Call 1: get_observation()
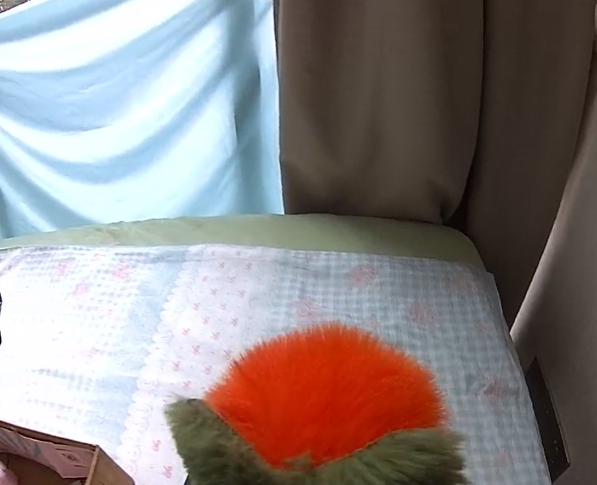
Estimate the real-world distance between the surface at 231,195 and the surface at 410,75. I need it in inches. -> 23.9 in
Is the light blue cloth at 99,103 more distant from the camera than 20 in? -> yes
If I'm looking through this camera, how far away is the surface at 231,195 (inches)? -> The camera is 42.2 in from the surface at 231,195.
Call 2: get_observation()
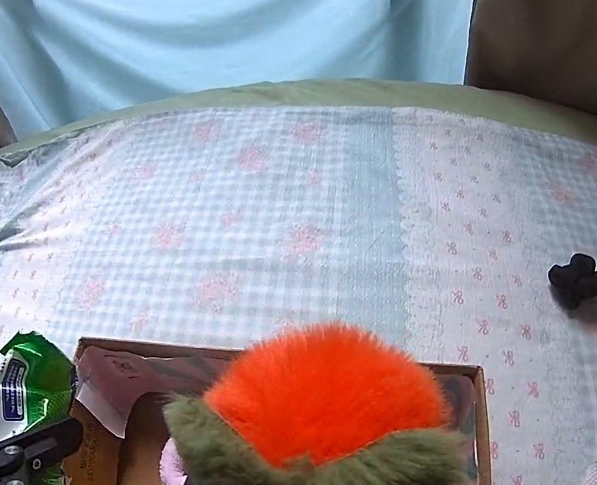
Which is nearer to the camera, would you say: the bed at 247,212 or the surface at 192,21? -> Going with the bed at 247,212.
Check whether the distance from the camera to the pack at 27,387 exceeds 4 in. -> yes
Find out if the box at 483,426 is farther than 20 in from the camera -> no
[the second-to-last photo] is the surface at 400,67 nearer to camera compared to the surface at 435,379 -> no
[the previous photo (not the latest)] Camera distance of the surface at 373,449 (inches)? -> The surface at 373,449 sits about 2.8 in away.
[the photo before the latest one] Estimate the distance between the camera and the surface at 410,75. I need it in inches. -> 24.0 in, roughly.
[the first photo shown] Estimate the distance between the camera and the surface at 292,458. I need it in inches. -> Around 2.8 in.
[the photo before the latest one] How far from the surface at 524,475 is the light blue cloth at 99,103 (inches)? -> It comes to 46.0 in.
